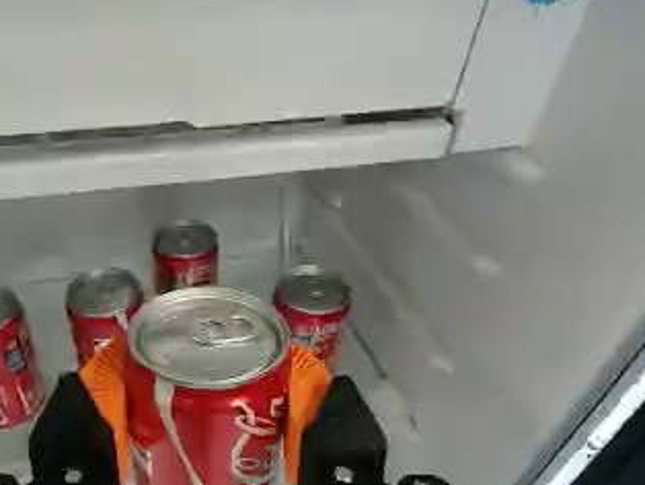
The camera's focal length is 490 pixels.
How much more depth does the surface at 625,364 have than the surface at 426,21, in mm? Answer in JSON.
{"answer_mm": 42}
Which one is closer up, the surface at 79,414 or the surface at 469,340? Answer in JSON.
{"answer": "surface at 79,414"}
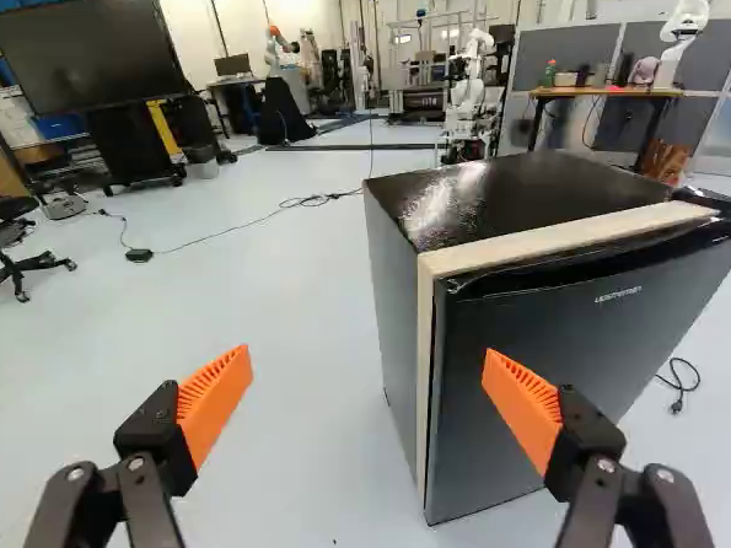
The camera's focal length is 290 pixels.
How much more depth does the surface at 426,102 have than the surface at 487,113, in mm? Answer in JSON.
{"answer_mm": 2780}
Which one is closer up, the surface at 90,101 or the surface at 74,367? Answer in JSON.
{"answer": "surface at 74,367"}
